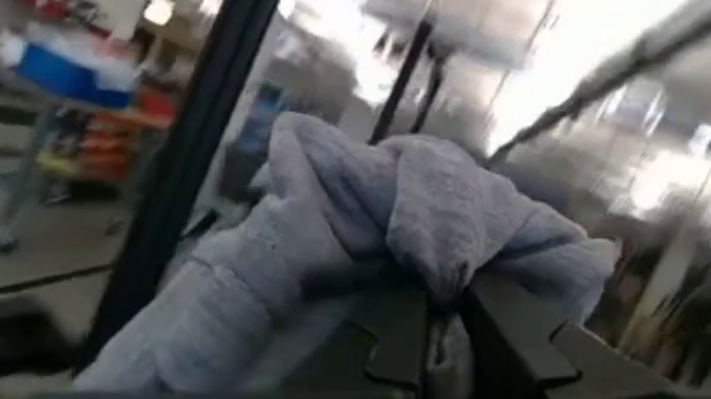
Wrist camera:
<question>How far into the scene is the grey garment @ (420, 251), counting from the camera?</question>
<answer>91 millimeters</answer>
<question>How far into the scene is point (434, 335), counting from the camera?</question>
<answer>87 millimeters</answer>
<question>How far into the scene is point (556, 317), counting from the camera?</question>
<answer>75 millimeters</answer>
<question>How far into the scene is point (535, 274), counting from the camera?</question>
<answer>103 millimeters</answer>
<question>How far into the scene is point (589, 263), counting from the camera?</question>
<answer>104 millimeters</answer>
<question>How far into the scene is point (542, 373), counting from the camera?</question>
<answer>61 millimeters</answer>
